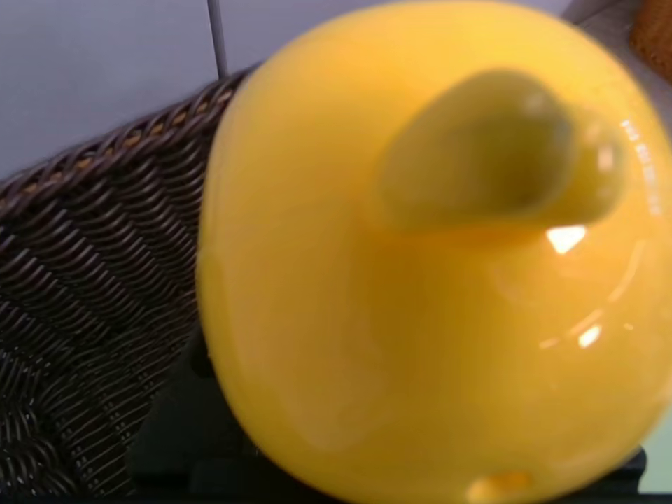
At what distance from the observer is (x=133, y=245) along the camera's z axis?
0.202 meters

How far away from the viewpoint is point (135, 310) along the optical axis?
234 mm

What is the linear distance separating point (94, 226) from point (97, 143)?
0.036 m

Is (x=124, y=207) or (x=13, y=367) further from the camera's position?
(x=13, y=367)

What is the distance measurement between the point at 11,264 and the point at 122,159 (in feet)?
0.198

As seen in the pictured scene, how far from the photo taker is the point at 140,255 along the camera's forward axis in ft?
0.685

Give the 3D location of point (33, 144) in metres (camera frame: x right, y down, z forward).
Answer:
(-0.108, -0.039, 0.155)

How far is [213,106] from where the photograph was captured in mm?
182

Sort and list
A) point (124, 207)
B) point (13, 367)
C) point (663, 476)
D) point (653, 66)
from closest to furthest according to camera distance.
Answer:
1. point (124, 207)
2. point (13, 367)
3. point (663, 476)
4. point (653, 66)

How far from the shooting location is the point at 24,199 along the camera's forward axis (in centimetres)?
15.2

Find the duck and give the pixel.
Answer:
[448,260]

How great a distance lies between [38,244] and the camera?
16.9 centimetres

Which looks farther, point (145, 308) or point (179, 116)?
point (145, 308)

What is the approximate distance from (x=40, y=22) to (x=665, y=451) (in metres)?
0.340

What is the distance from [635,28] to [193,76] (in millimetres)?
383

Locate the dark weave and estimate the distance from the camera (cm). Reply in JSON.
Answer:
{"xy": [8, 316], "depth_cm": 18.6}

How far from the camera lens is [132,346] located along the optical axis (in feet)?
0.760

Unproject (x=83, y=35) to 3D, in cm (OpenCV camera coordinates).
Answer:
(-8.2, -7.0, 14.2)

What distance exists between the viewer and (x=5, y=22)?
0.126 metres
